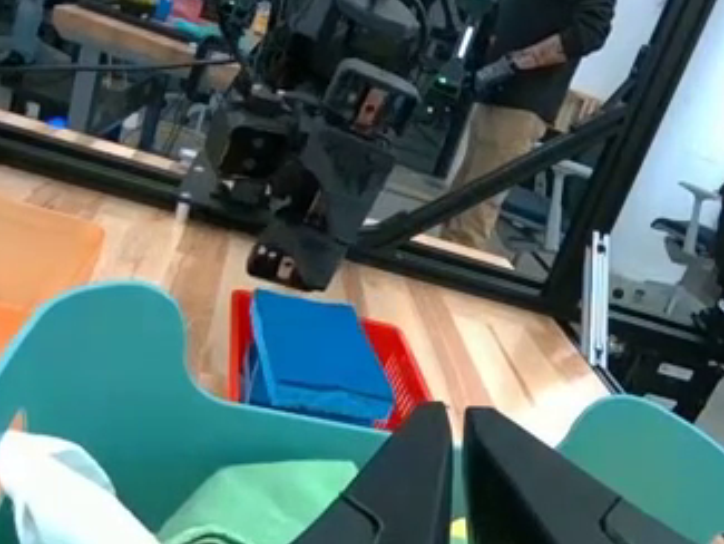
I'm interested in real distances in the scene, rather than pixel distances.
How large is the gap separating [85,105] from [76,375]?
2.027 metres

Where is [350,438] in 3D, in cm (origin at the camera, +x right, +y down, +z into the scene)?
(-0.5, 7.3, 31.4)

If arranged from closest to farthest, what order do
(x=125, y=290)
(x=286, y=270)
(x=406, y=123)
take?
(x=125, y=290), (x=406, y=123), (x=286, y=270)

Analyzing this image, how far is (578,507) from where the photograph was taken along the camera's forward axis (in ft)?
0.227

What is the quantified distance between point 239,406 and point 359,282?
0.423 m

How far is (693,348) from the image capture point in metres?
0.839

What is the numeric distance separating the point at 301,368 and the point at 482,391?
0.246 metres

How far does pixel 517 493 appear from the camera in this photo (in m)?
0.074

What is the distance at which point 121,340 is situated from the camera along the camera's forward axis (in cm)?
27.1

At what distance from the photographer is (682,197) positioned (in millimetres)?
4005

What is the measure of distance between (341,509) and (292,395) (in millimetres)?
284

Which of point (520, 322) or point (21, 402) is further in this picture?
point (520, 322)

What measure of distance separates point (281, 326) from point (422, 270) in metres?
0.398

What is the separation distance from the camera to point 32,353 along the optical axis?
0.744 ft

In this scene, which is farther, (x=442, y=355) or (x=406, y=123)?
(x=442, y=355)

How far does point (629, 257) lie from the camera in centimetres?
420.8

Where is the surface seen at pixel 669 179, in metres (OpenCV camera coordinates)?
(1.707, -0.511, 3.951)

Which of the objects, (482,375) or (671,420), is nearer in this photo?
(671,420)

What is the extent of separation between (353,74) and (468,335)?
1.010 ft

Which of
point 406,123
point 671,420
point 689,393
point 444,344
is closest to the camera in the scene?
point 671,420

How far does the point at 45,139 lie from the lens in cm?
76.5

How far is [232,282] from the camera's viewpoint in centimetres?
62.2

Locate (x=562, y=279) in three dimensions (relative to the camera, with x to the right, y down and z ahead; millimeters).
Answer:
(225, 9, 800)
